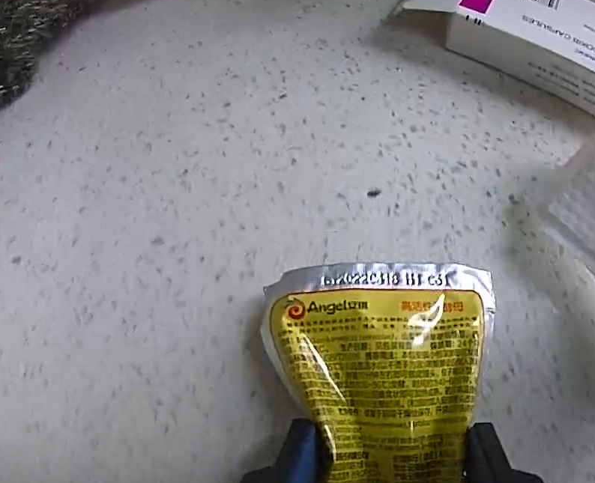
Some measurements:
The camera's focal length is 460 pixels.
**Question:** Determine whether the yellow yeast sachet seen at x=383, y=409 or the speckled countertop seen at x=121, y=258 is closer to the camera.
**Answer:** the yellow yeast sachet

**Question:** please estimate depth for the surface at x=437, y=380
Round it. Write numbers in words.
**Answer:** ten centimetres

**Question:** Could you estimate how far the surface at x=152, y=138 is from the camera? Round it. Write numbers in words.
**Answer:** seventeen centimetres

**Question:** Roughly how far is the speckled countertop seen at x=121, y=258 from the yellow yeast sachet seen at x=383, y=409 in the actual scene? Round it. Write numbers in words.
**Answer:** ten centimetres

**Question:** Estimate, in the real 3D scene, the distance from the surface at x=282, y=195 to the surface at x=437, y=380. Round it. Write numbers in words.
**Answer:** eight centimetres

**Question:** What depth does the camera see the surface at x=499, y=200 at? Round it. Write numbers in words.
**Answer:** fourteen centimetres

